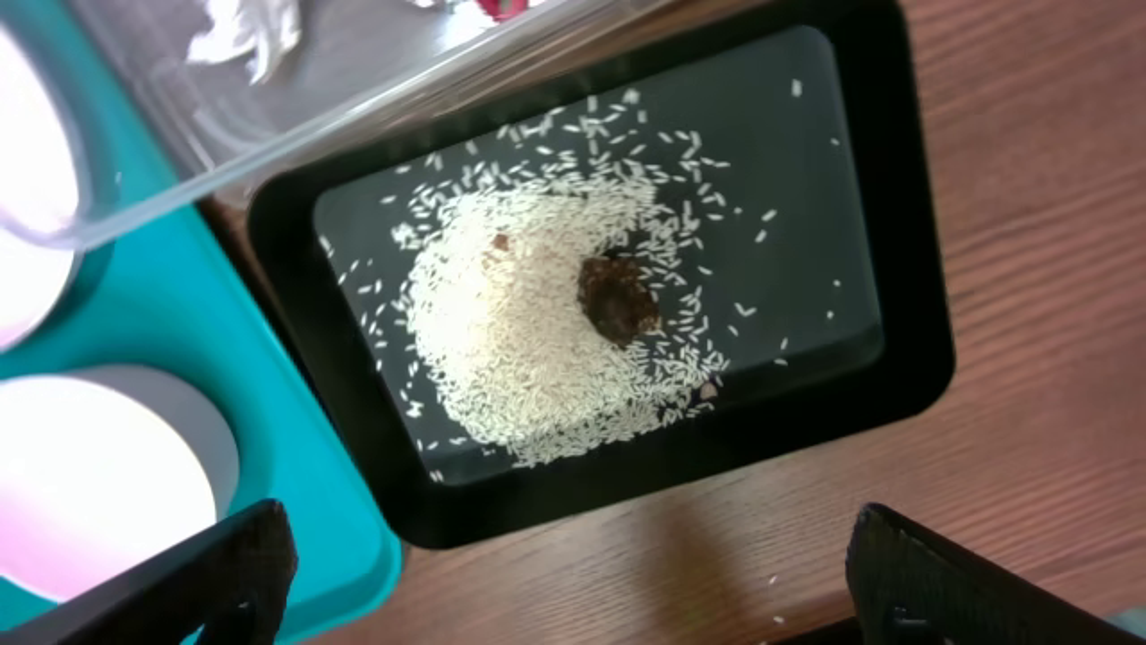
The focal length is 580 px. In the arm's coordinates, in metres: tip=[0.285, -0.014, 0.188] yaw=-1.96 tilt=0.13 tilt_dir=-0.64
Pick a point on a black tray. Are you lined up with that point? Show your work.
Black tray: pixel (785, 418)
Where the gripper would land: (558, 274)
Offset right in the image ≈ 0.113 m
Offset up in the image ≈ -0.073 m
Image right, in the arm's axes = (cos(yaw), sin(yaw)) = (cos(-1.96), sin(-1.96)) = (-0.379, -0.925)
Image up, in the arm's axes = (-sin(yaw), cos(yaw)) = (0.925, -0.379)
Move = offset right × image right + offset up × image up = 0.113 × (-0.379, -0.925) + (-0.073) × (0.925, -0.379) = (-0.110, -0.077) m
Goal = tip + move = (0.285, -0.014) + (-0.110, -0.077) = (0.175, -0.091) m
Length of the move = √((-0.110)² + (-0.077)²) = 0.134 m
Lined up (within 0.02 m)? 0.134 ≥ 0.02, so no
